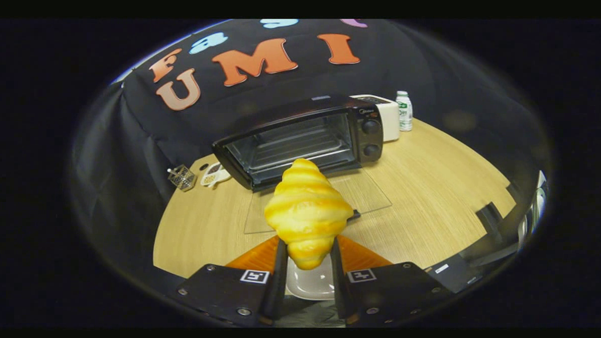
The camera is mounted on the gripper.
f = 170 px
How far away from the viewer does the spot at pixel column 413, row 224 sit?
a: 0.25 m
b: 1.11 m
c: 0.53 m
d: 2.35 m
a
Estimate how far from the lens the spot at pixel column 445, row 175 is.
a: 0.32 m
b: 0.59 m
a
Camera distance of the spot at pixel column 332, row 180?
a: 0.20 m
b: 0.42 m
b
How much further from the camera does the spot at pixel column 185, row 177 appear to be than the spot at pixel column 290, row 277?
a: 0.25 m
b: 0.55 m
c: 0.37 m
c
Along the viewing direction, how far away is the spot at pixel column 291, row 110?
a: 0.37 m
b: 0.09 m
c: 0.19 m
a
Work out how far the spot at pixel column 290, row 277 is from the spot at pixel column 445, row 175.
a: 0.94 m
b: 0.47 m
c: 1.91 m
b
